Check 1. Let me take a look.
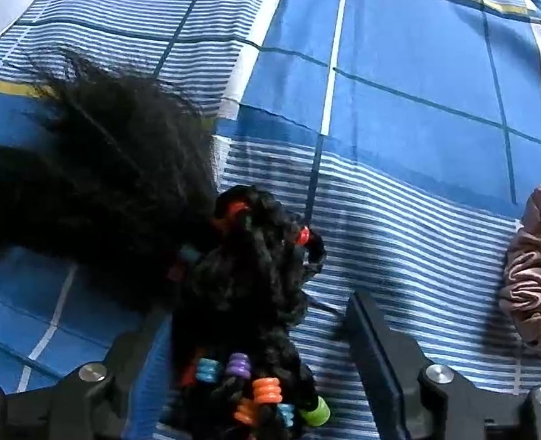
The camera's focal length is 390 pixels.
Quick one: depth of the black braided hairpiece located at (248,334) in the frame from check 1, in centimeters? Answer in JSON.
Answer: {"value_cm": 9.6}
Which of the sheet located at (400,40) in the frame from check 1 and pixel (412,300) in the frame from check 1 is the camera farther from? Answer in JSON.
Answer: {"value": "sheet located at (400,40) in the frame from check 1"}
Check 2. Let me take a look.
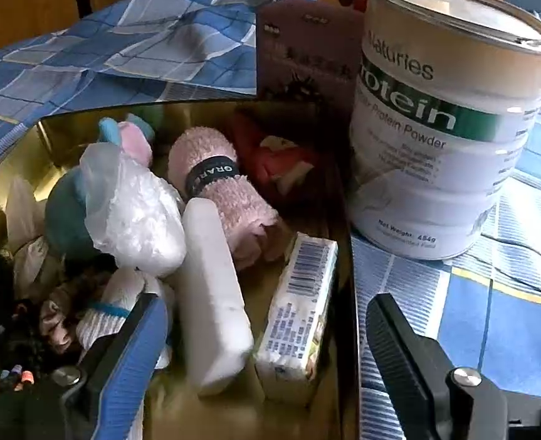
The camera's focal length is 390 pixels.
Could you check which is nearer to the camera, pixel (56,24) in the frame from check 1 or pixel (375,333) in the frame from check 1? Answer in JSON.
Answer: {"value": "pixel (375,333) in the frame from check 1"}
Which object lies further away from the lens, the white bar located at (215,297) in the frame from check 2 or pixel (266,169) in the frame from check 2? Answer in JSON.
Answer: {"value": "pixel (266,169) in the frame from check 2"}
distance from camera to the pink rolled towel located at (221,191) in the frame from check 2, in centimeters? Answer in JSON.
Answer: {"value_cm": 23.6}
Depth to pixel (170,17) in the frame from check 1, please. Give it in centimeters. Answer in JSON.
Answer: {"value_cm": 17.0}
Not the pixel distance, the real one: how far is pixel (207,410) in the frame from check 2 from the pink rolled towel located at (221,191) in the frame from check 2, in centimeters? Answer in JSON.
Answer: {"value_cm": 13.0}
